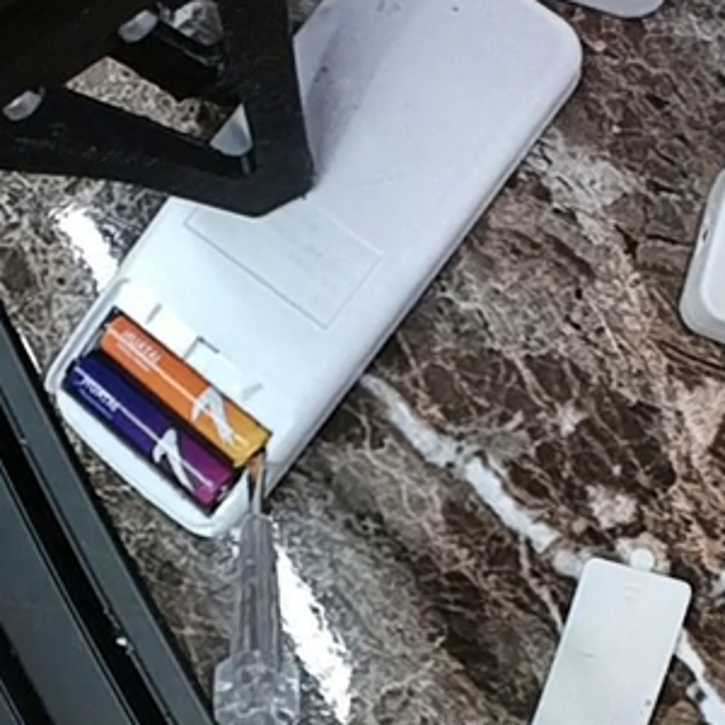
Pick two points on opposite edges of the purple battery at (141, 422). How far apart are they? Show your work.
True span: about 4.2 cm
Opposite edges: (73, 364), (223, 493)
Apparent span = sqrt((223 - 73)^2 + (493 - 364)^2) = 198 px
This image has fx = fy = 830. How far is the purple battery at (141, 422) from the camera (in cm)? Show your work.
Depth = focal length * true span / apparent span = 830 * 4.2 / 198 = 17.6 cm
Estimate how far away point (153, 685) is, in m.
0.18
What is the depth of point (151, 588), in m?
0.18
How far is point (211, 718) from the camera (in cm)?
17.9
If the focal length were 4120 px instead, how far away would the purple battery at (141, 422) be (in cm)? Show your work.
Depth = focal length * true span / apparent span = 4120 * 4.2 / 198 = 87.4 cm
